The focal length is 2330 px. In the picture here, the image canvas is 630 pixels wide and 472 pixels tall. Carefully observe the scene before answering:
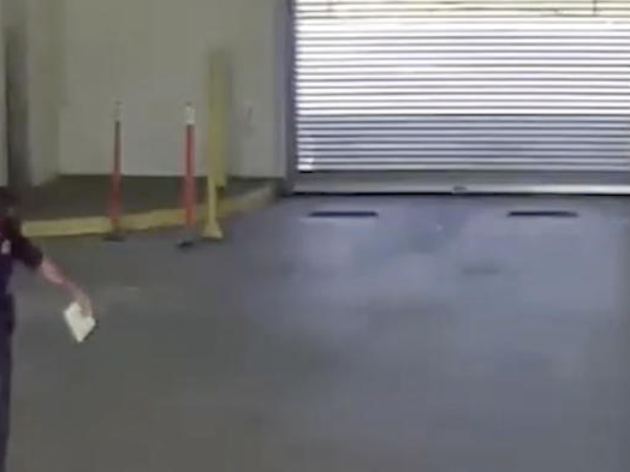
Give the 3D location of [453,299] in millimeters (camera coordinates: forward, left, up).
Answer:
(15889, -945, -434)

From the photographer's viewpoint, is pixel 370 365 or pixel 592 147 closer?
pixel 370 365

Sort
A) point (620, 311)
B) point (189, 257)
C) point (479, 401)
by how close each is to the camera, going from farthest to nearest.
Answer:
1. point (189, 257)
2. point (620, 311)
3. point (479, 401)

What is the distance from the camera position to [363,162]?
21.8m

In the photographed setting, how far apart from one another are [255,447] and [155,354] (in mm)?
2640

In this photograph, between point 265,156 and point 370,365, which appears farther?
point 265,156

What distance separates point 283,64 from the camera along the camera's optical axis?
2151 centimetres

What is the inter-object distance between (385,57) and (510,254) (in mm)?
4140

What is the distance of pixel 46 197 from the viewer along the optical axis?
2053cm

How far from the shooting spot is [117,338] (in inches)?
574

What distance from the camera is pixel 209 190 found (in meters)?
19.1

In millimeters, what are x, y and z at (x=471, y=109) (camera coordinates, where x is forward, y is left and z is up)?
(21650, -1450, 1167)

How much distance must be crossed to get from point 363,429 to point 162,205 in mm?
8196

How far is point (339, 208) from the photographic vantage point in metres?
20.8

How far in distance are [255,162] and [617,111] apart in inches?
132

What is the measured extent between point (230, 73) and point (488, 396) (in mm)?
9312

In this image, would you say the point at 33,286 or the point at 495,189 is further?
the point at 495,189

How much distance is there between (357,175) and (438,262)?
425 centimetres

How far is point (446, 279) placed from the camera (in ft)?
55.1

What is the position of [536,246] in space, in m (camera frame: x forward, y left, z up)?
(18.31, -1.74, -0.09)

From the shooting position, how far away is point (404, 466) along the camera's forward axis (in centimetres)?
1106

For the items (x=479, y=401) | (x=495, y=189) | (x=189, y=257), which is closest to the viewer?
(x=479, y=401)

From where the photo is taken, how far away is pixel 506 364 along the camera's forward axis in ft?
44.4
